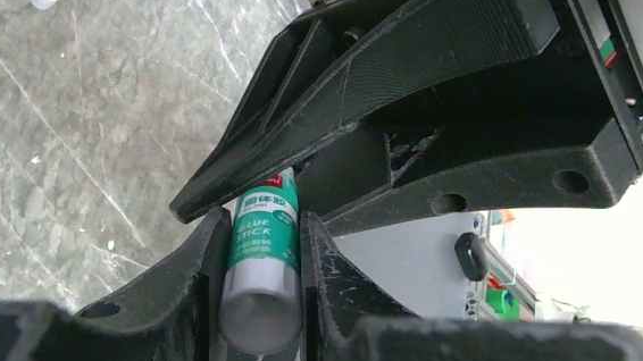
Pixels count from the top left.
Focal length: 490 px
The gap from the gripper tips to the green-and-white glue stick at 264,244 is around 3.1 cm.
